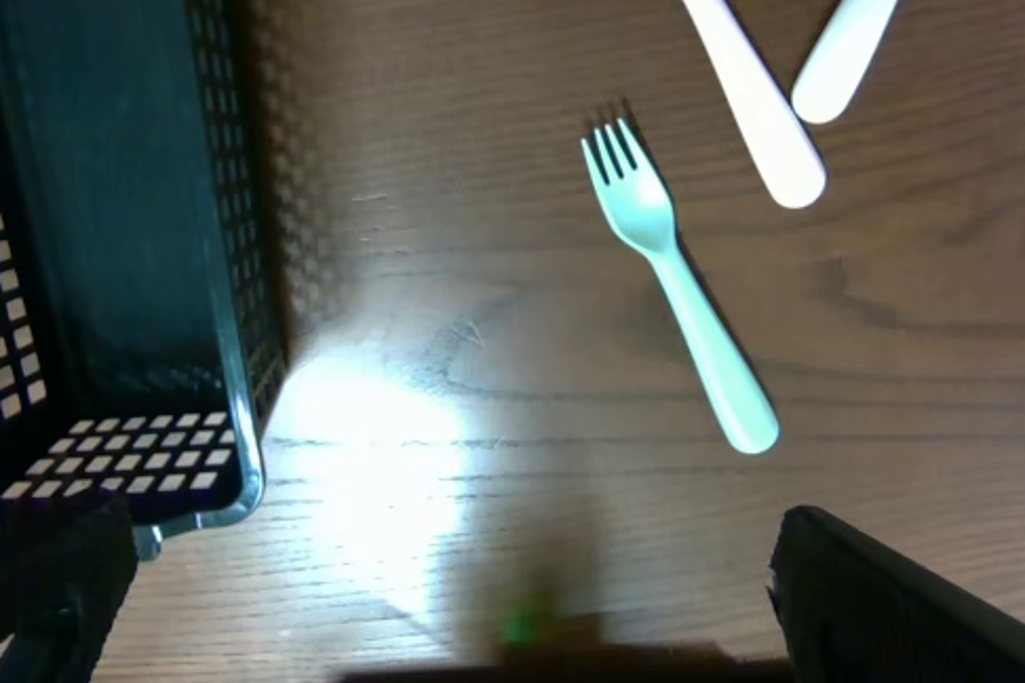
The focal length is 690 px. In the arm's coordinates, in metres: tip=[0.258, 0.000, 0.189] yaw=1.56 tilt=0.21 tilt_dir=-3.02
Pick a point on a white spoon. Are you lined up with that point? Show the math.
White spoon: at (848, 41)
Spot straight below the gripper: (462, 277)
Offset right in the picture ≈ 0.145 m
Offset up in the picture ≈ 0.095 m
Picture right, in the arm's axes = (cos(yaw), sin(yaw)) = (cos(1.56), sin(1.56)) = (0.011, 1.000)
Picture up, in the arm's axes = (-sin(yaw), cos(yaw)) = (-1.000, 0.011)
Move = offset right · picture right + offset up · picture up = 0.145 · (0.011, 1.000) + 0.095 · (-1.000, 0.011) = (-0.093, 0.146) m
New position = tip + move = (0.258, 0.000) + (-0.093, 0.146) = (0.165, 0.146) m
Length of the move = √((-0.093)² + 0.146²) = 0.173 m
Lined up (within 0.02 m)? 0.173 ≥ 0.02, so no
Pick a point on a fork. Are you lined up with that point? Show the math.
Fork: at (633, 197)
Spot straight below the gripper: (462, 277)
Offset right in the picture ≈ 0.069 m
Offset up in the picture ≈ 0.035 m
Picture right, in the arm's axes = (cos(yaw), sin(yaw)) = (cos(1.56), sin(1.56)) = (0.011, 1.000)
Picture up, in the arm's axes = (-sin(yaw), cos(yaw)) = (-1.000, 0.011)
Move = offset right · picture right + offset up · picture up = 0.069 · (0.011, 1.000) + 0.035 · (-1.000, 0.011) = (-0.034, 0.069) m
New position = tip + move = (0.258, 0.000) + (-0.034, 0.069) = (0.224, 0.069) m
Length of the move = √((-0.034)² + 0.069²) = 0.077 m
Lined up (within 0.02 m)? 0.077 ≥ 0.02, so no
